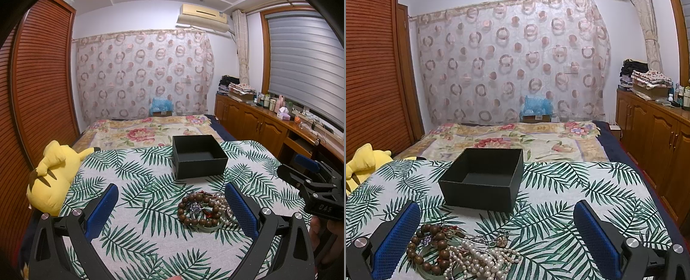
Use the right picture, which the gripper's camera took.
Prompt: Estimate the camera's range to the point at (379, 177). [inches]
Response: 16.0 inches

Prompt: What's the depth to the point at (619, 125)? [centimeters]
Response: 202.9 centimeters

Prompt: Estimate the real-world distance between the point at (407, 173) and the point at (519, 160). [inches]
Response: 12.0 inches

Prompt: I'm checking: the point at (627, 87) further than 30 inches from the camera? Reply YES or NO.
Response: YES

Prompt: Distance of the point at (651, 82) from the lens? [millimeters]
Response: 1270 millimeters

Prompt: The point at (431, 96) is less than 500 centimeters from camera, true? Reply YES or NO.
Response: YES

